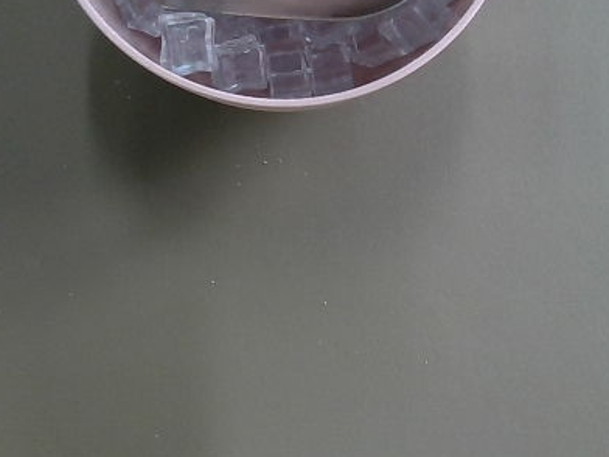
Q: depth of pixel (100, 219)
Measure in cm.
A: 37.8 centimeters from the camera.
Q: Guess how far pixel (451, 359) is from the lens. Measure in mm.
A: Pixel (451, 359) sits about 378 millimeters away.
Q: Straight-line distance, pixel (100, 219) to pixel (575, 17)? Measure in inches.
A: I'd say 11.1 inches.
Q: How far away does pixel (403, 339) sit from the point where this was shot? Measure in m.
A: Roughly 0.378 meters.
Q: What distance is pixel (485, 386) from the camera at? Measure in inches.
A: That's 14.9 inches.
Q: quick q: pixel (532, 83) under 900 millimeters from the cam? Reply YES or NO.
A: YES.
